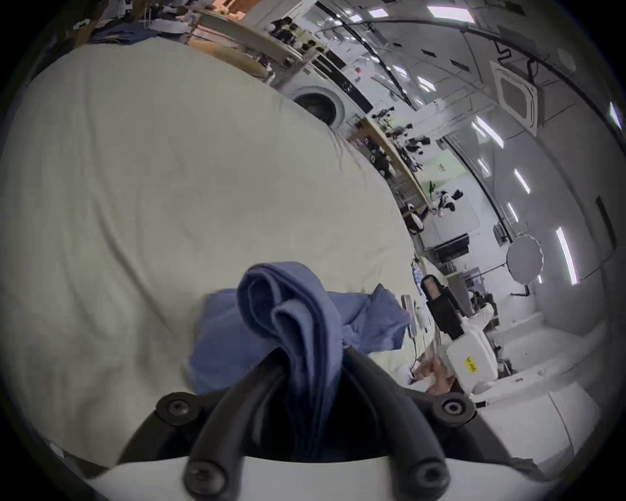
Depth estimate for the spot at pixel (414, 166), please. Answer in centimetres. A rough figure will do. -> 387 cm
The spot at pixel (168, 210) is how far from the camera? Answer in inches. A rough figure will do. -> 7 in
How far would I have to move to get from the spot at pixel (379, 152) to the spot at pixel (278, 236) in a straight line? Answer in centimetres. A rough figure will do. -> 474 cm
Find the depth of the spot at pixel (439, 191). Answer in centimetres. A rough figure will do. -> 345 cm
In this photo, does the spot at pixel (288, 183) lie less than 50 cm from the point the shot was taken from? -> yes
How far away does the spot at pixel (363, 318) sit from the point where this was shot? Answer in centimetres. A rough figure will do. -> 34 cm
